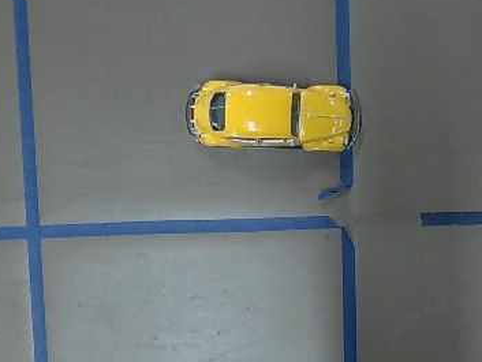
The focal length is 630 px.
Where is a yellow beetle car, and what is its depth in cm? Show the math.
Location: (230, 114)
Opposite edges: (186, 112), (359, 119)
Apparent size = sqrt((359 - 186)**2 + (119 - 112)**2) = 173 px
Actual size ~ 12.8 cm
Distance = focal length * actual size / apparent size = 630 * 12.8 / 173 = 46.6 cm
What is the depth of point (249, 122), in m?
0.440
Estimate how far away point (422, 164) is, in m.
0.484
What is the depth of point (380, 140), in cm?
48.3
